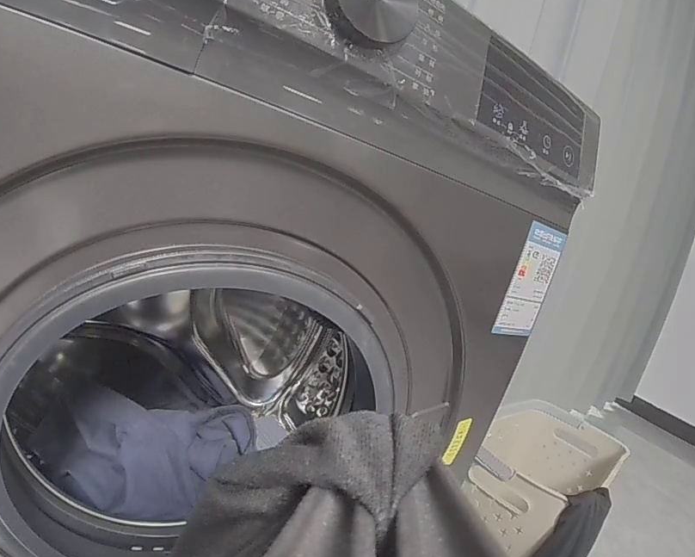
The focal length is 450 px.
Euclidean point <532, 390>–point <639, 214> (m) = 0.8
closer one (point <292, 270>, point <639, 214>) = point <292, 270>
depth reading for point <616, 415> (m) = 2.2
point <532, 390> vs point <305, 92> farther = point <532, 390>
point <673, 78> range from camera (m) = 1.5
